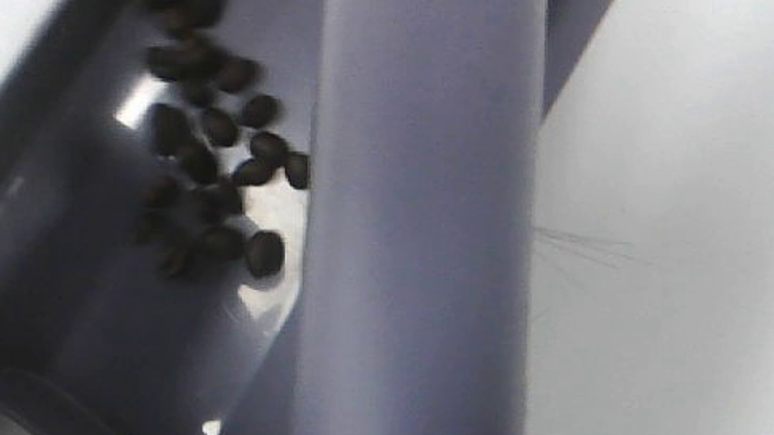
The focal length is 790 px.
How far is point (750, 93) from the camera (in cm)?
17.7
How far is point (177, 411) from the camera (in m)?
0.192
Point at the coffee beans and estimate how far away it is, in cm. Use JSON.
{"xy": [204, 163], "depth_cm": 18.5}
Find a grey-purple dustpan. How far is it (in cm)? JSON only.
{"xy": [109, 324], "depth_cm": 19.1}
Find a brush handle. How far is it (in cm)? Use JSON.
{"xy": [414, 262], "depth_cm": 9.4}
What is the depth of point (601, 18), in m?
0.177
